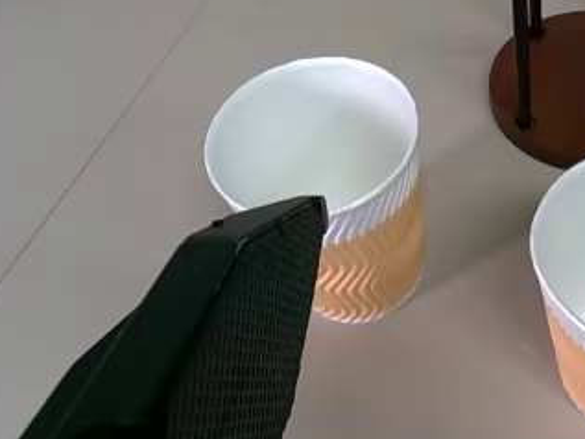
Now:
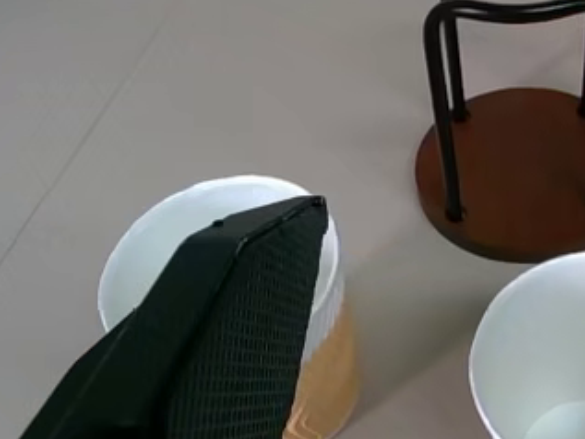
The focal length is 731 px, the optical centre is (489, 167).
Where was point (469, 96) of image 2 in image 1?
[546, 15]
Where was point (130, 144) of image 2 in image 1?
[227, 40]
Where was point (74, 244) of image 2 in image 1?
[175, 124]
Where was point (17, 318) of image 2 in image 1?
[123, 183]
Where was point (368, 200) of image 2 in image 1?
[443, 104]
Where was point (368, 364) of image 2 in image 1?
[433, 248]
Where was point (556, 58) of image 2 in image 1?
out of view
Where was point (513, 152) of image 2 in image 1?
out of view
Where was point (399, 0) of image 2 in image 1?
out of view
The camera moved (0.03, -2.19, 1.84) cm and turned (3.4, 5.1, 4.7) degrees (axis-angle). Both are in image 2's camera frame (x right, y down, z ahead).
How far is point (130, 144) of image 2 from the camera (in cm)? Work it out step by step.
In image 1: (227, 40)
Lens distortion: small
With the camera's turn undone = (227, 40) rotated by (-3.4, -5.1, -4.7) degrees = (145, 106)
Disparity in y = 106 - 144 = -38 px
Pixels from centre = 106 - 167 = -61 px
Depth = (focal length * move down - pixels from centre * move ahead) / disparity = (731 * (-2.19) - (-61) * 1.84) / (-38) = (-1600.89 - (-112.24)) / (-38) = -1488.65 / (-38) = 39.2 cm
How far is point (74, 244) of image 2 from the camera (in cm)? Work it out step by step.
In image 1: (175, 124)
Lens distortion: small
With the camera's turn undone = (175, 124) rotated by (-3.4, -5.1, -4.7) degrees = (94, 196)
Disparity in y = 196 - 244 = -48 px
Pixels from centre = 196 - 167 = 29 px
Depth = (focal length * move down - pixels from centre * move ahead) / disparity = (731 * (-2.19) - 29 * 1.84) / (-48) = (-1600.89 - 53.36) / (-48) = -1654.25 / (-48) = 34.5 cm
